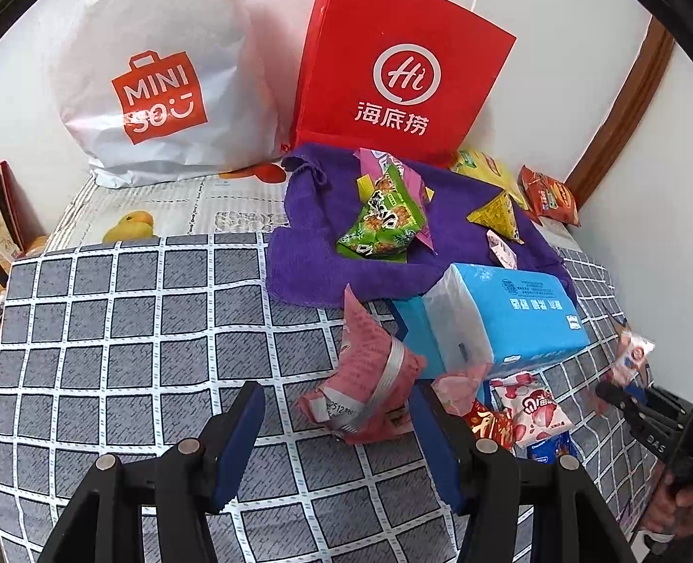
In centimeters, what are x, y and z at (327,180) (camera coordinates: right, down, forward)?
(-2.2, -12.2, 34.9)

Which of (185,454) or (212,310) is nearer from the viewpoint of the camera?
(185,454)

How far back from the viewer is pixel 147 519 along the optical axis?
10.2 cm

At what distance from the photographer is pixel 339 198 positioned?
333mm

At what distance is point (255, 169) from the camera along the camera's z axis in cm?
34.2

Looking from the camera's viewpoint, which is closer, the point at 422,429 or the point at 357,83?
the point at 422,429

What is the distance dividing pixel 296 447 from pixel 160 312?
137 millimetres

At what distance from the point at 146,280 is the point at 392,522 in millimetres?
247

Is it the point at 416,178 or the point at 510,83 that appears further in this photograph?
the point at 510,83

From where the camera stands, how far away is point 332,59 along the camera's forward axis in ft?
0.881

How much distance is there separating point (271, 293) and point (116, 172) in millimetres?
255

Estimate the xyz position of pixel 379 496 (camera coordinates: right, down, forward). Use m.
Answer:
(0.022, 0.132, 0.151)

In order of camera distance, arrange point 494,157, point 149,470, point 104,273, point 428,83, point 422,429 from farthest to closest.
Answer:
point 494,157 > point 428,83 > point 104,273 > point 422,429 > point 149,470

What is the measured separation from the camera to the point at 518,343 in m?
0.189

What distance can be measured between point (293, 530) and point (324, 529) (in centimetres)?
1.8

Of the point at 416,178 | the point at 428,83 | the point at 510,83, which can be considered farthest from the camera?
the point at 510,83

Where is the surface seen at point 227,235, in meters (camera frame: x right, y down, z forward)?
(-0.102, -0.042, 0.244)

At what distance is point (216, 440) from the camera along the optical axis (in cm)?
7.0

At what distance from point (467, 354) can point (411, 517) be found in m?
0.121

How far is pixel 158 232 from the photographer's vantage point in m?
0.244

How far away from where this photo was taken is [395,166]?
0.809 ft

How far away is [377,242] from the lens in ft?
0.796

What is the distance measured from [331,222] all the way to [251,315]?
134 mm
